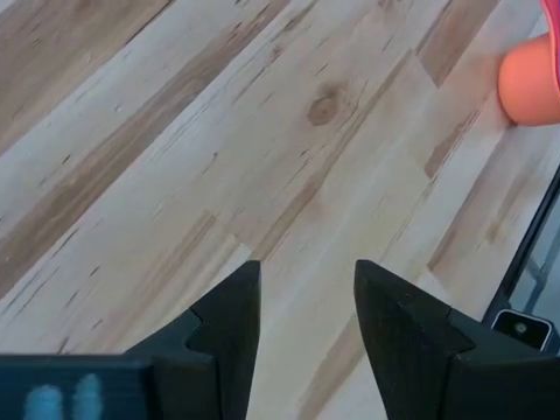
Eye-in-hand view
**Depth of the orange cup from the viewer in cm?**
33.4

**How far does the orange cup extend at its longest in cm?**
7.6

